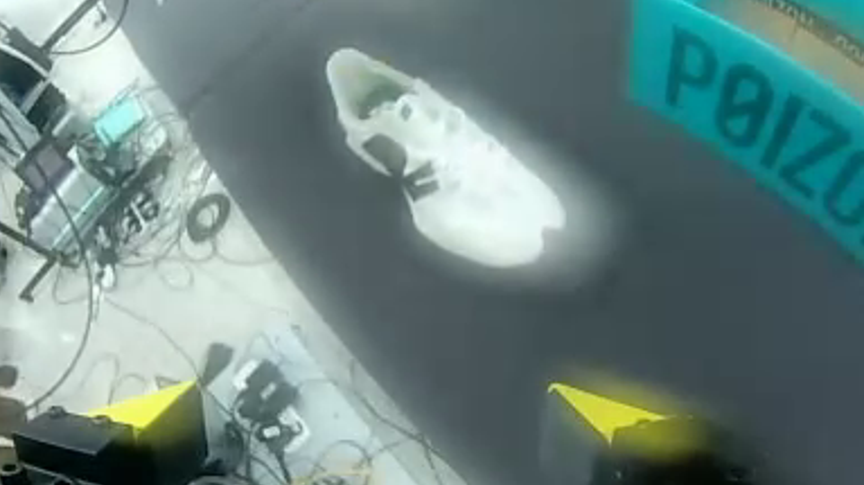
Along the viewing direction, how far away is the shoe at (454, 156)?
41.6 cm

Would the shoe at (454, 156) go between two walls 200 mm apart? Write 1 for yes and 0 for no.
1

